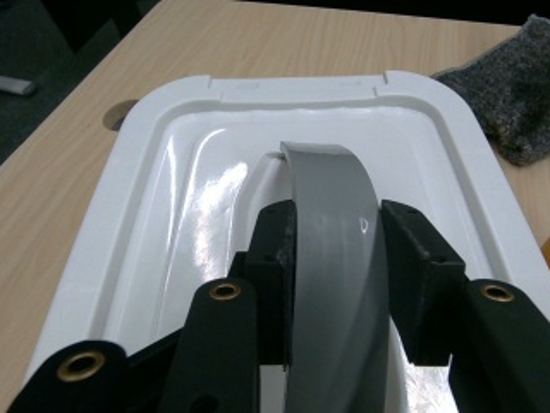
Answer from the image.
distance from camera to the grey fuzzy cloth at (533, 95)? 323 millimeters.
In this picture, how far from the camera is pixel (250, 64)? 432 millimeters.
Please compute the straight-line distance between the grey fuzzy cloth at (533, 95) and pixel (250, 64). 294 millimeters.
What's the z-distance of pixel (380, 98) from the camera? 195 millimeters.
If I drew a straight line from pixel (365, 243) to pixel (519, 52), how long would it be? 392 millimeters.
